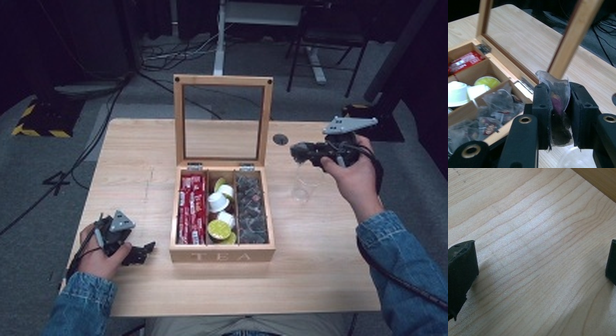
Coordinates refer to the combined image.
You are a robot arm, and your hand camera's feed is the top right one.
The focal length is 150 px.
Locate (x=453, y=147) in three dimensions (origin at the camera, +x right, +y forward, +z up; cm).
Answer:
(-11.0, 22.3, -8.9)

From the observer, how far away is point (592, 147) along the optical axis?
3.06 inches

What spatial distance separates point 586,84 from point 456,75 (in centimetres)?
27.9

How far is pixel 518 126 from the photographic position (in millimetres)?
66

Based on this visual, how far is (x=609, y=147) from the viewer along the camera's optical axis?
0.056 m

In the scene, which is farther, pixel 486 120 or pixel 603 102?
pixel 603 102

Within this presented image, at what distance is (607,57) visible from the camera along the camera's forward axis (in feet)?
4.586

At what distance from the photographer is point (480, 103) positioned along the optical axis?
257mm

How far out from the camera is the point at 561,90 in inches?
3.72

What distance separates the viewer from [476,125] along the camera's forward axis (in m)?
0.255

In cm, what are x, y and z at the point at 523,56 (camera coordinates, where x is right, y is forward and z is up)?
(-1.6, 29.0, 5.1)

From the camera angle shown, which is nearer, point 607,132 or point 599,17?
point 607,132

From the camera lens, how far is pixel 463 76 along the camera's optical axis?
0.292m

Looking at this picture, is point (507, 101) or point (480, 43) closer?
point (507, 101)

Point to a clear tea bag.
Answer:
(556,94)

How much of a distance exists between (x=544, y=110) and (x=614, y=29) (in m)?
2.006

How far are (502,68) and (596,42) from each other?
4.994 ft

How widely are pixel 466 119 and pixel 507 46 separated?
0.153 m
